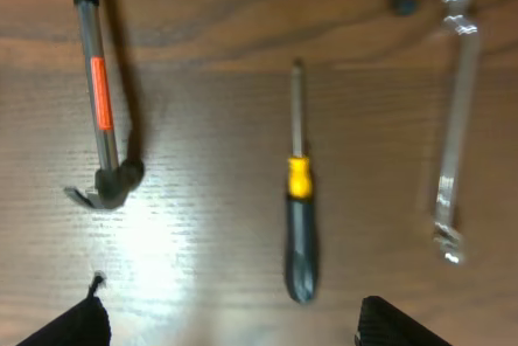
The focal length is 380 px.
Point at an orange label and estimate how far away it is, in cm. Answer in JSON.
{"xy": [103, 113], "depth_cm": 18.9}
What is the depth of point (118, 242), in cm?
25.3
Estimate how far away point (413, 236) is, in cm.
24.4
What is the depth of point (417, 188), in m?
0.231
